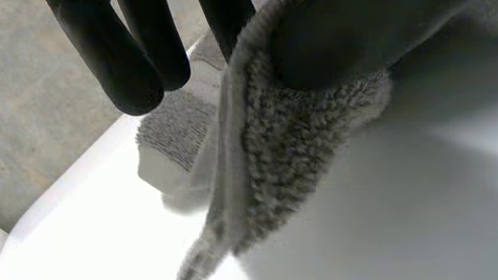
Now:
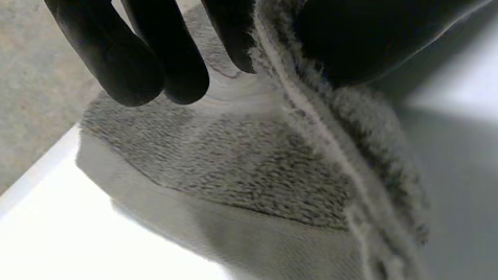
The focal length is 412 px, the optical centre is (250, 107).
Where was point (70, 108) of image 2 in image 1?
[110, 106]
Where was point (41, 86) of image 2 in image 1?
[84, 84]
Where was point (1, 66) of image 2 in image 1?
[48, 66]
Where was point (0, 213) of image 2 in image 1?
[50, 204]
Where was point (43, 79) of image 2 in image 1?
[86, 78]
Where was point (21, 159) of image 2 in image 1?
[67, 153]
